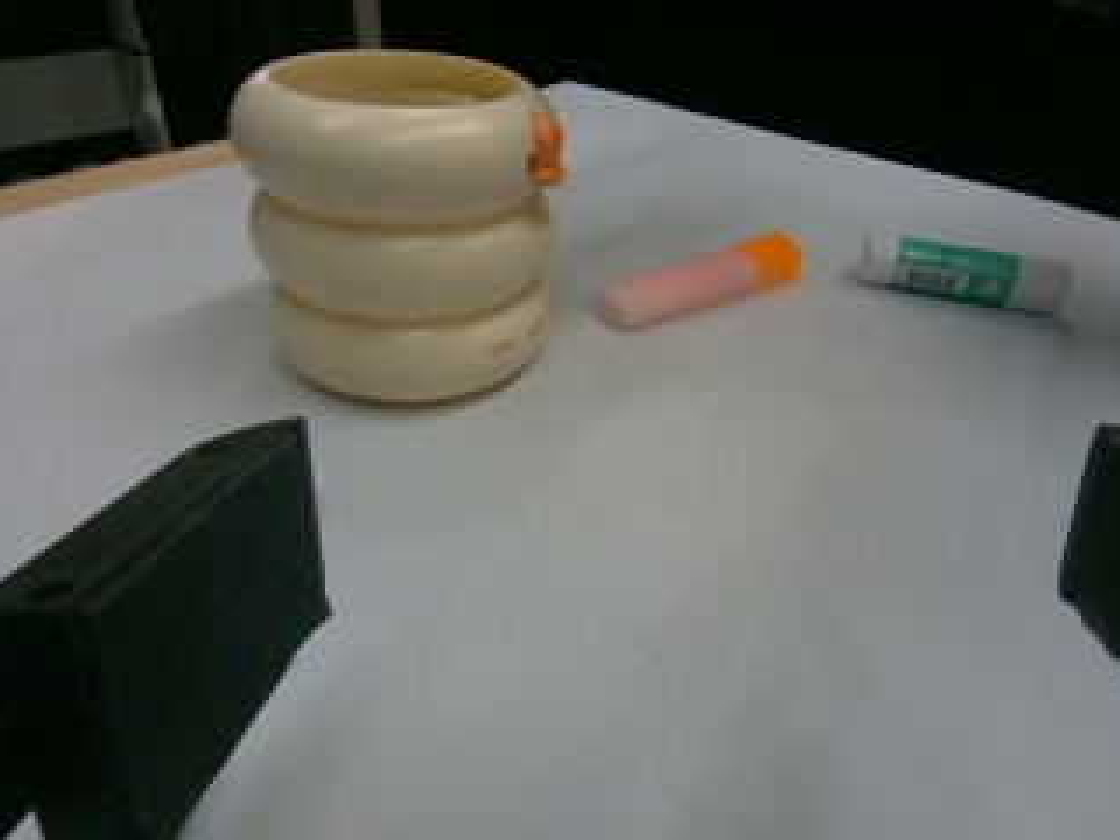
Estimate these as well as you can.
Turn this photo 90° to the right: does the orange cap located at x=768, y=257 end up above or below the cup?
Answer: below
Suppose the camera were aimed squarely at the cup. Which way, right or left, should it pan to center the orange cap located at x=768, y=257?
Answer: right
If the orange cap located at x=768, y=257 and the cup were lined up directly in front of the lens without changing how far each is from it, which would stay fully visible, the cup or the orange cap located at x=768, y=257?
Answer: the cup
